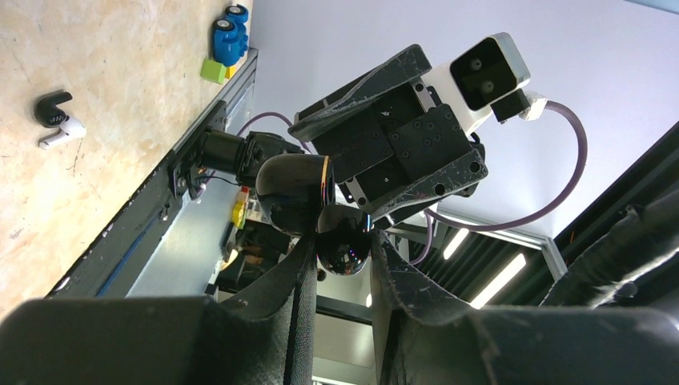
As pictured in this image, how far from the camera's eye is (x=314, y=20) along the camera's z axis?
698mm

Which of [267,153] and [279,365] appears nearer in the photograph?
[279,365]

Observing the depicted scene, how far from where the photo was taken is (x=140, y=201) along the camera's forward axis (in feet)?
1.313

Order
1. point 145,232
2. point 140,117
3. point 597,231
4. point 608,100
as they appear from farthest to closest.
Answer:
1. point 597,231
2. point 608,100
3. point 145,232
4. point 140,117

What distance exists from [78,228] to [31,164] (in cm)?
8.7

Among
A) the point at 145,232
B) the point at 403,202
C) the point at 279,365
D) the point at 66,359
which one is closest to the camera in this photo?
the point at 66,359

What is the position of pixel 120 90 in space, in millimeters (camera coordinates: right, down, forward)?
(-201, -91, 306)

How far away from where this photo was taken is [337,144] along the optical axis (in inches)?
10.13

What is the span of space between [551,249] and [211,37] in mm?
1050

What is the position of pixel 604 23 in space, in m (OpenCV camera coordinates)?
(0.493, -0.321, 0.651)

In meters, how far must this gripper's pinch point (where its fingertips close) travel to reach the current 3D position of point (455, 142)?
0.144

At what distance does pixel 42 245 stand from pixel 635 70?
3.217 feet

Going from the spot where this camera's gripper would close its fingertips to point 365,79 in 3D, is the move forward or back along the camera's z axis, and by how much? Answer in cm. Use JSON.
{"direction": "forward", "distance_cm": 7.7}

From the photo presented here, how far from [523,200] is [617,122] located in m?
0.285

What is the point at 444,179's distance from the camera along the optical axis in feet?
0.777

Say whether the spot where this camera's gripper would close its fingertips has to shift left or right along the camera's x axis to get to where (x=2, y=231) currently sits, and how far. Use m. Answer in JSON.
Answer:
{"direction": "left", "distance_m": 0.223}

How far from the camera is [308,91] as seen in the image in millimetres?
803

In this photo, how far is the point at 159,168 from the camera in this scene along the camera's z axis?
1.410 feet

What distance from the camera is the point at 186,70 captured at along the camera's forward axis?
1.423 ft

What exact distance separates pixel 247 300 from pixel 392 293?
3.4 centimetres

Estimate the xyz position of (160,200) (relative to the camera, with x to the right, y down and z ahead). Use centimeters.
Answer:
(-24.2, 1.0, 45.0)

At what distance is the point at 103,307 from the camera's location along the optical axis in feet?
0.109

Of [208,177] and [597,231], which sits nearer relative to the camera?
[208,177]

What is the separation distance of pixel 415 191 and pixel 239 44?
39.7cm

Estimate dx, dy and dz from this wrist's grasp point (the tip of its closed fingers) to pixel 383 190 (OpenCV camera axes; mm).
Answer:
(30, -21, 122)

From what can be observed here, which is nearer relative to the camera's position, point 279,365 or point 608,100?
point 279,365

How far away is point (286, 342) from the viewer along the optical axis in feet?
0.204
